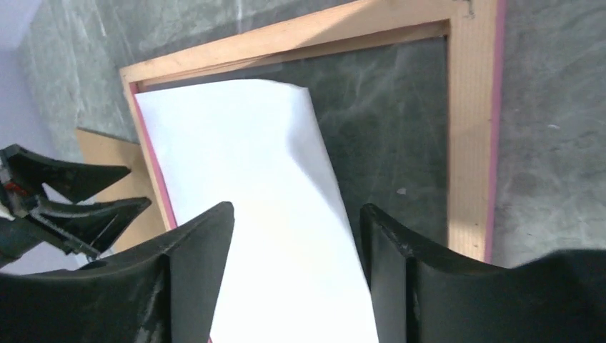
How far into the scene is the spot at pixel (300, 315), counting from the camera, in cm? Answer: The camera is 25.3 centimeters from the spot at pixel (300, 315).
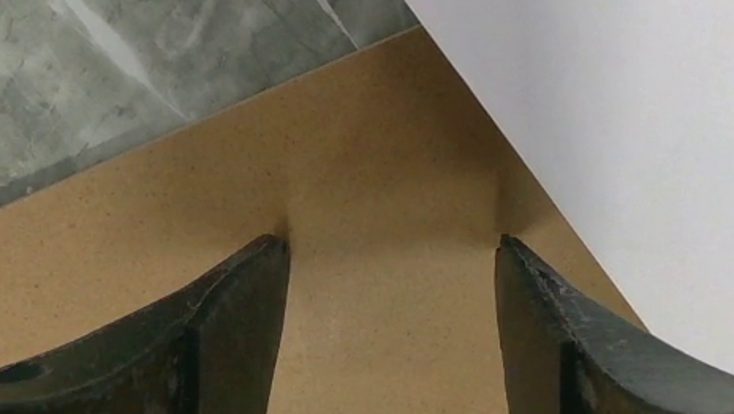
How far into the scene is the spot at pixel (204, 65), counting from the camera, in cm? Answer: The camera is 14.1 centimeters from the spot at pixel (204, 65).
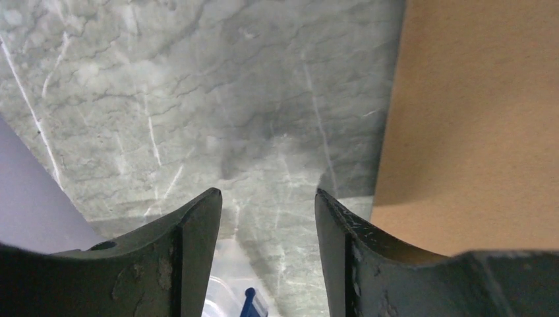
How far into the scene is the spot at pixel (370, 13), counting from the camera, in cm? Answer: The camera is 10.0 centimeters from the spot at pixel (370, 13).
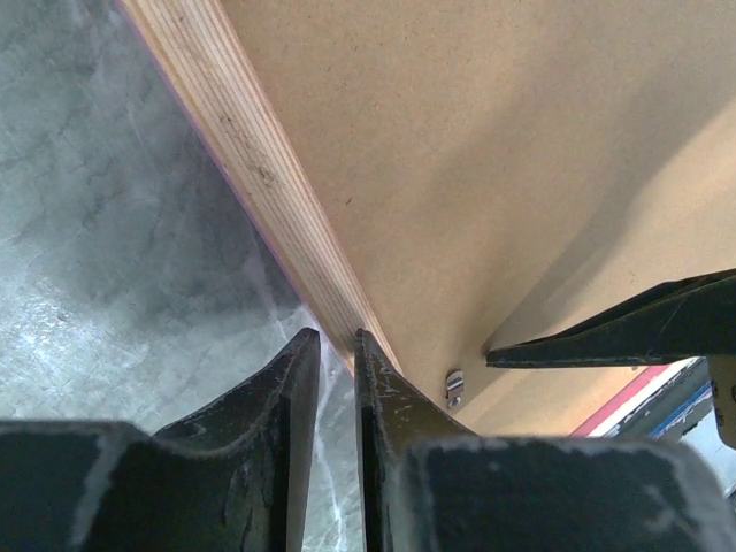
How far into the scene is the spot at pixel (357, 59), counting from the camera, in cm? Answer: The camera is 11.8 centimeters from the spot at pixel (357, 59).
